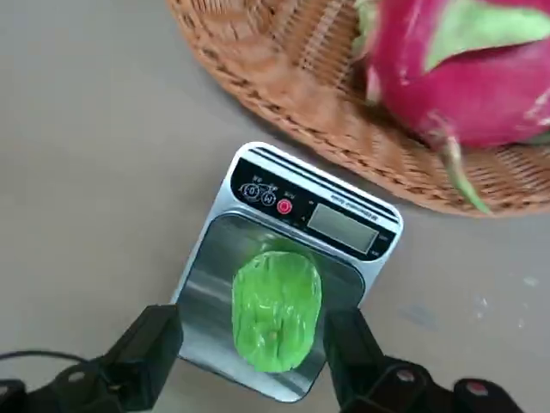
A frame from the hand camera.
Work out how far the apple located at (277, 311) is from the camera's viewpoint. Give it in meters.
About 0.201 m
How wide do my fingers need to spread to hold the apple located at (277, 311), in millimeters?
About 58 mm
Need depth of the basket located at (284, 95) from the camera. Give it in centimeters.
About 21.4 cm
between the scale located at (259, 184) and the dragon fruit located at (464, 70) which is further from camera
The scale
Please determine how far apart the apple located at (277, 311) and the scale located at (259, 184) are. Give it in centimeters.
About 10.4 cm
